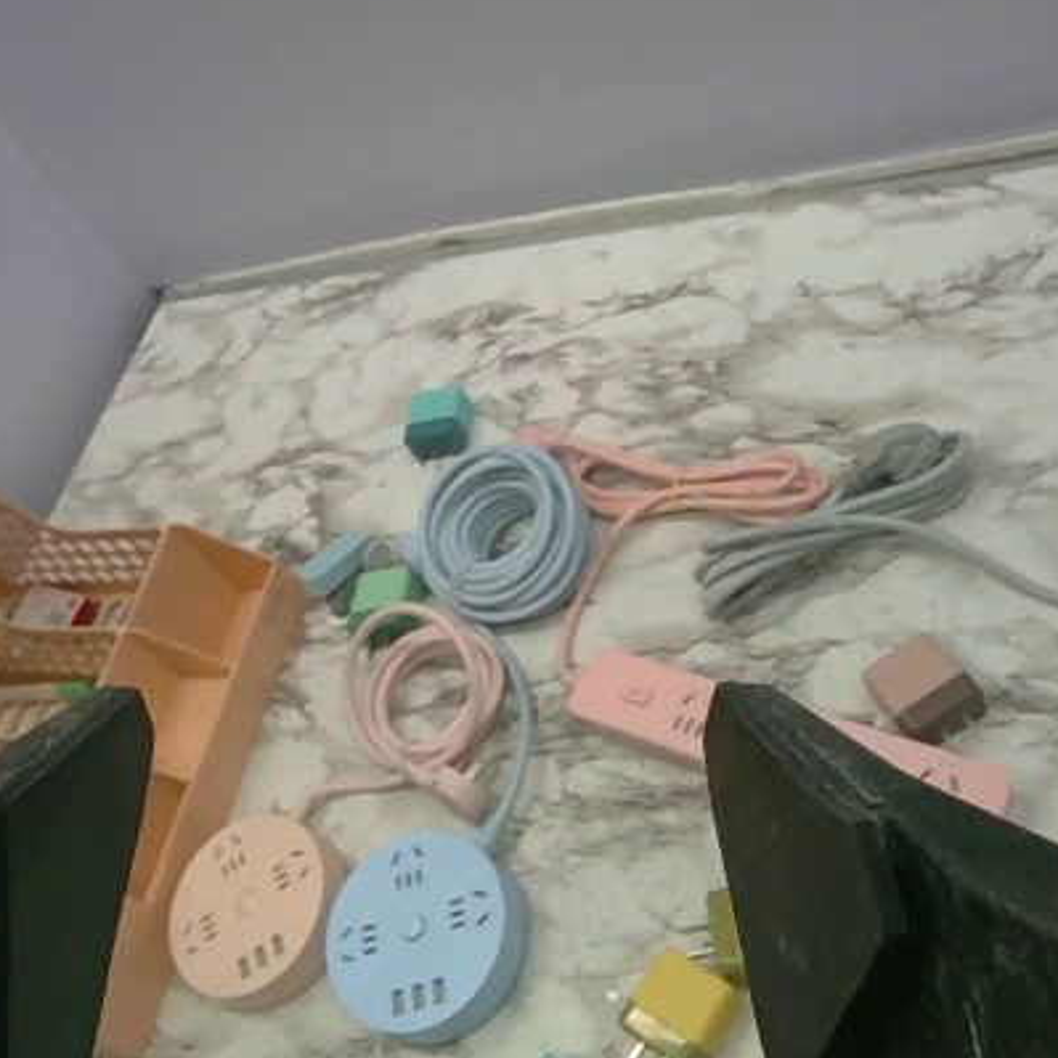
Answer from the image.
If the image were flipped left-to-right, on which side of the round pink power strip at (266, 871) would the yellow plug at (682, 1014) be, right or left? Left
If a person looks straight into the lens, is the round pink power strip at (266, 871) on their right side relative to the round blue socket hub at (430, 908)? Yes
